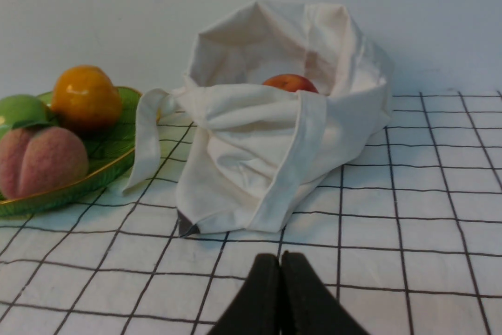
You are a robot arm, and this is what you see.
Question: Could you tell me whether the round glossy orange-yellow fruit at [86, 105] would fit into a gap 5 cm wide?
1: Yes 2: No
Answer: 2

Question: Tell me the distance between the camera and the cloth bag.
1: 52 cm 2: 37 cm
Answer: 2

